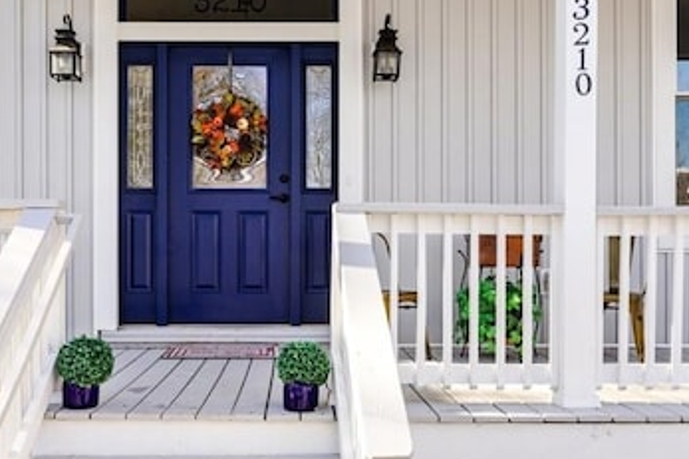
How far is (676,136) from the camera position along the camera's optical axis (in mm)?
5144

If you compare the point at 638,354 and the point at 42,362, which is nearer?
the point at 42,362

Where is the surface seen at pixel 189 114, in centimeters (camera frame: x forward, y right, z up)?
(508, -96, 71)

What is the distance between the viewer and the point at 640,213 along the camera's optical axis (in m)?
3.34

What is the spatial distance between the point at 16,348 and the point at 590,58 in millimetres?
2445

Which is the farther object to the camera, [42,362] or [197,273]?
[197,273]

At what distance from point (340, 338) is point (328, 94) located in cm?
239

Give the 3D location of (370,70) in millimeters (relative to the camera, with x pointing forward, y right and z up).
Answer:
(5071, 150, 953)

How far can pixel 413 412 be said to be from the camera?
125 inches

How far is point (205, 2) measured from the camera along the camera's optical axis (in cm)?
511

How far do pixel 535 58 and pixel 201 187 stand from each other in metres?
2.18

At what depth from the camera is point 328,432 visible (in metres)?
3.04

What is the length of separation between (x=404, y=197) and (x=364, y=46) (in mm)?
939

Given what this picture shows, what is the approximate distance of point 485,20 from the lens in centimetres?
513

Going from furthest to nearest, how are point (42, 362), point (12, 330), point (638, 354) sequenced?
point (638, 354) > point (42, 362) > point (12, 330)

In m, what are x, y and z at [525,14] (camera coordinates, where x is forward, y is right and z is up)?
(5.15, 1.08, 1.29)

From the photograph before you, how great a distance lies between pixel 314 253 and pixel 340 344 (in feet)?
6.76

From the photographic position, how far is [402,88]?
5.08m

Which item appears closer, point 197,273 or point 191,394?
point 191,394

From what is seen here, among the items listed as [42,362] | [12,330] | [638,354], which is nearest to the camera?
[12,330]

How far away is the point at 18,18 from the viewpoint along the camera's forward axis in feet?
16.2

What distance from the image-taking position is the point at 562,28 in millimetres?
3317

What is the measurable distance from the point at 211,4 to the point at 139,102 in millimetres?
738
